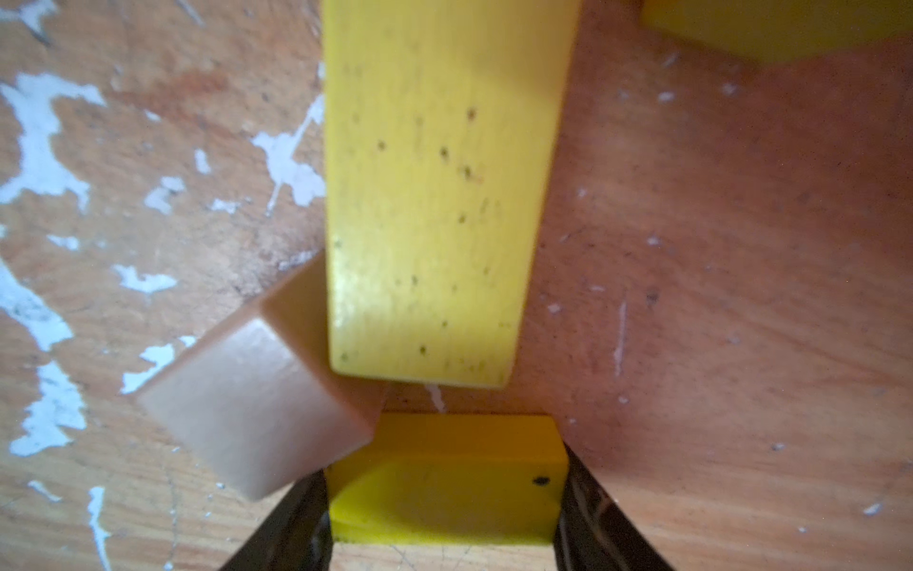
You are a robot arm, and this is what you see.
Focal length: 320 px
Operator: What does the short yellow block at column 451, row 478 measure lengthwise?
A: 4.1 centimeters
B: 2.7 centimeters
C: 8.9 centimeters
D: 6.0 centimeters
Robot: D: 6.0 centimeters
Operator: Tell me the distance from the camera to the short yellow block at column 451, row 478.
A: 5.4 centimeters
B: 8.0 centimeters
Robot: B: 8.0 centimeters
